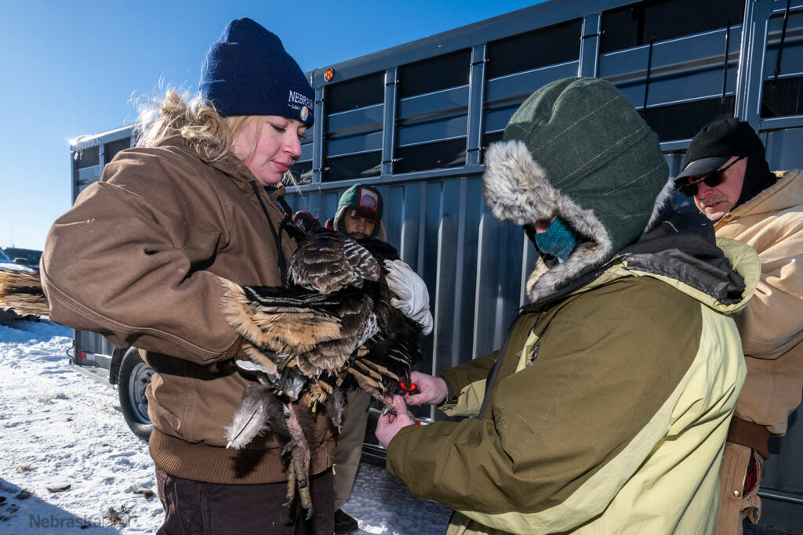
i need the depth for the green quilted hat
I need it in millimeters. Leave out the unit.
761
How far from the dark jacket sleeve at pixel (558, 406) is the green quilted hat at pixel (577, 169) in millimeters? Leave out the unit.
364
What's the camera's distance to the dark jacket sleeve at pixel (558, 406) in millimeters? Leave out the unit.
685
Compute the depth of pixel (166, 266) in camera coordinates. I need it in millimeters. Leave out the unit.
706
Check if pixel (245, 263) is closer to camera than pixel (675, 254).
Nope.
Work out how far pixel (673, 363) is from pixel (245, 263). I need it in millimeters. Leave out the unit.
743
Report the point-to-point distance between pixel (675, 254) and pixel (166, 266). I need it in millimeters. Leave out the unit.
754
